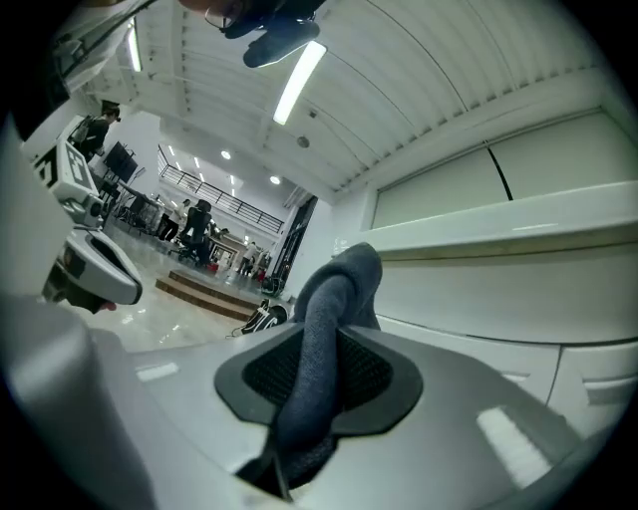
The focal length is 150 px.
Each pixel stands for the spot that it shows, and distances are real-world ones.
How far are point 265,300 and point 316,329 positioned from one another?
4.232 ft

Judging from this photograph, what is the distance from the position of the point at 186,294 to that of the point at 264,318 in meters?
1.044

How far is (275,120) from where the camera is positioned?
1510mm

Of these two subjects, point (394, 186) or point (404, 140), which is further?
point (394, 186)

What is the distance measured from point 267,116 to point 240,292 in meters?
2.616

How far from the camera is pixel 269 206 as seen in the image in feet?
20.566

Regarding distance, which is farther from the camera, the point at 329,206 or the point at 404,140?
the point at 329,206

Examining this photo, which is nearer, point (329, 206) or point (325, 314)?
point (325, 314)

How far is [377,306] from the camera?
1507mm

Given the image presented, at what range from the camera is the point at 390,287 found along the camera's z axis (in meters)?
1.475

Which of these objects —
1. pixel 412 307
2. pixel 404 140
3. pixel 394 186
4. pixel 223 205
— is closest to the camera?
pixel 412 307

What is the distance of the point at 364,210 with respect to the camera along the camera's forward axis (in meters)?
2.128

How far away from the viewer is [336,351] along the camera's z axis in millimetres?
90

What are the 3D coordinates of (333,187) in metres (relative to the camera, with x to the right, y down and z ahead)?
(0.207, -1.330, 2.984)

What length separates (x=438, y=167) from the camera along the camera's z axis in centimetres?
142.9

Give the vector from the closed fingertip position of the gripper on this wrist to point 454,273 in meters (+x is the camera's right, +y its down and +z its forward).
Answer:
(1.069, 0.128, 0.878)

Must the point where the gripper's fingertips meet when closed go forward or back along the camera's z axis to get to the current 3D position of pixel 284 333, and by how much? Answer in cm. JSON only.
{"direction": "back", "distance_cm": 2.3}

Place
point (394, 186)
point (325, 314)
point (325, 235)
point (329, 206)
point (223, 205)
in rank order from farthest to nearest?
point (223, 205), point (329, 206), point (325, 235), point (394, 186), point (325, 314)

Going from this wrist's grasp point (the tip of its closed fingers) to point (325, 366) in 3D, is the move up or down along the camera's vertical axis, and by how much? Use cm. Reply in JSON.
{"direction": "down", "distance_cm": 2.3}

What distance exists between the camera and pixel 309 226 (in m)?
3.919

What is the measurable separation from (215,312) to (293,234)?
4.351 meters

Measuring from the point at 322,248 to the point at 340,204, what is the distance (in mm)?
942

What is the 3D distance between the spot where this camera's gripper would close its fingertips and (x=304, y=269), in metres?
2.982

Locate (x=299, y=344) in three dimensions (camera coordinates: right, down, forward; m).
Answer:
(-0.016, 0.061, 0.088)

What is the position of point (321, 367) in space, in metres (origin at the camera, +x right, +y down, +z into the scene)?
(-0.001, 0.076, 0.084)

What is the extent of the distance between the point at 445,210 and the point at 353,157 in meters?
1.614

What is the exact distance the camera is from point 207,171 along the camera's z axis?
455.4 centimetres
